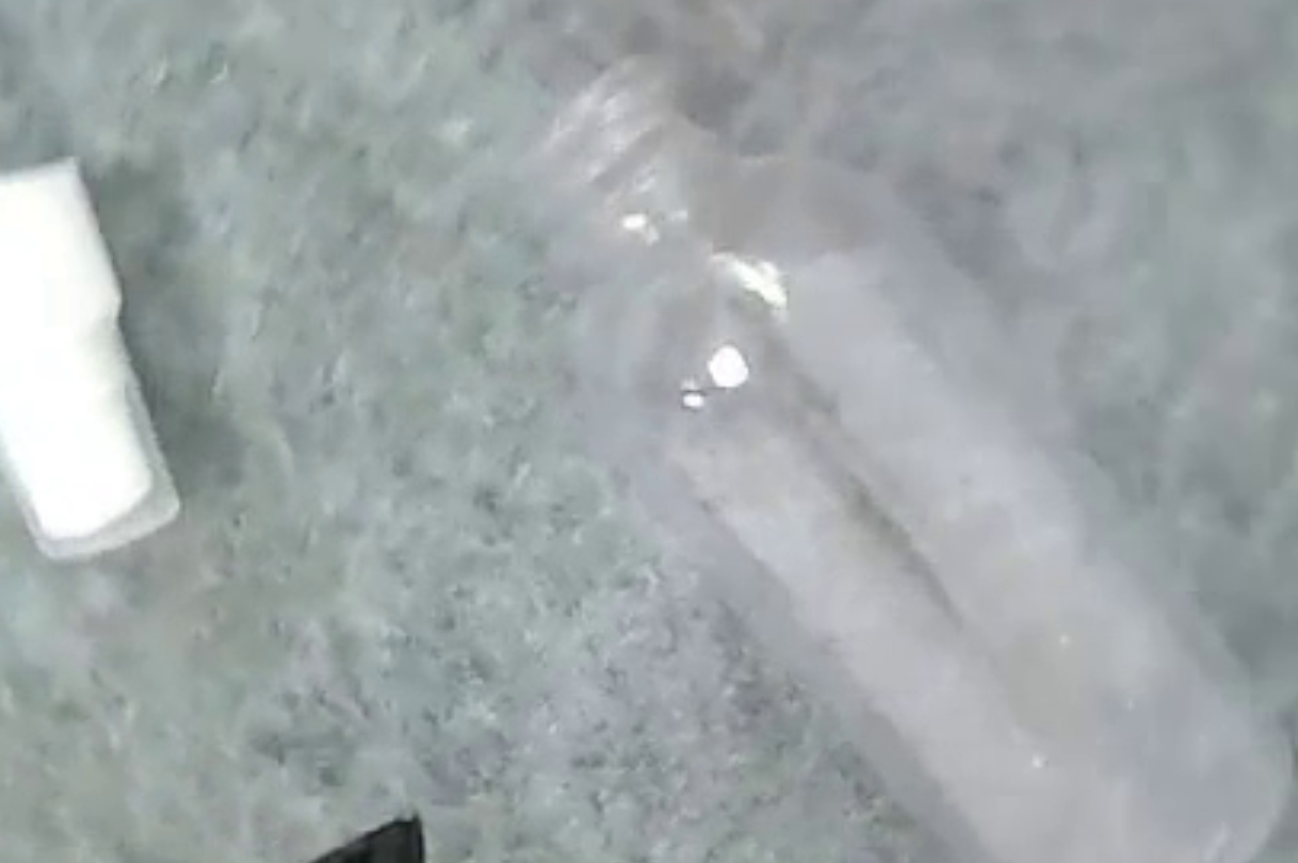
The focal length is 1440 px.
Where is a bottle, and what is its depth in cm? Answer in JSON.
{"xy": [800, 378], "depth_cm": 18.2}
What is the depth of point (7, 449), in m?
0.16
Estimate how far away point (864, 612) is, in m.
0.19
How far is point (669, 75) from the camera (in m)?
0.17
